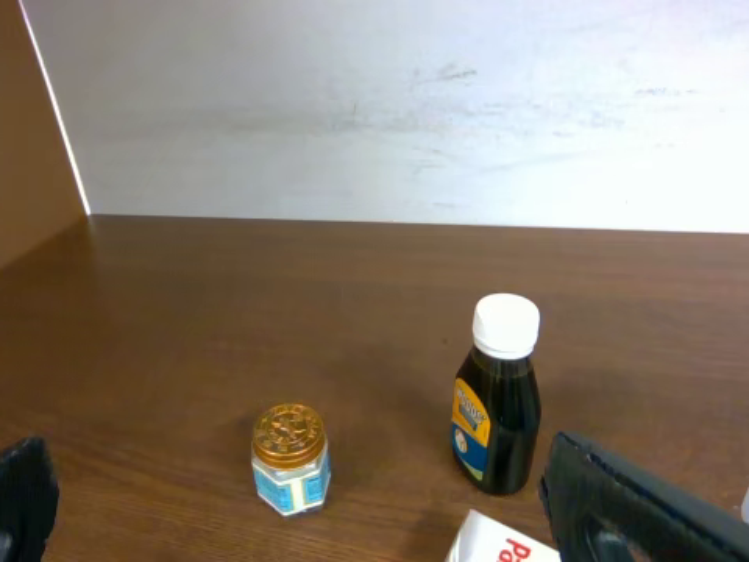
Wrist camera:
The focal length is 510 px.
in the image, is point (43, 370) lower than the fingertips Nope.
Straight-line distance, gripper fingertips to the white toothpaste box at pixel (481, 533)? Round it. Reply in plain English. Distance from the fingertips to the white toothpaste box at pixel (481, 533): 18 cm.
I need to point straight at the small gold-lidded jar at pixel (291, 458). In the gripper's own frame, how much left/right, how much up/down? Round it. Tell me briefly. The gripper should go 1 cm left and 12 cm down.
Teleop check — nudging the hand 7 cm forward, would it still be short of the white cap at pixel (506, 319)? Yep
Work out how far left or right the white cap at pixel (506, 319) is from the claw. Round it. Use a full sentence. Lining my fingers up with the white cap at pixel (506, 319) takes a sideways move of 10 cm right.
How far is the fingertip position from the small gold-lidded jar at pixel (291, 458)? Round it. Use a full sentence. The small gold-lidded jar at pixel (291, 458) lies roughly 17 cm from the fingertips.
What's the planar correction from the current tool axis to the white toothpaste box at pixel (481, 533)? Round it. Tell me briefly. Move the gripper 8 cm right and 14 cm down.
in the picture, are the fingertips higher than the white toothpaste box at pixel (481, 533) Yep.
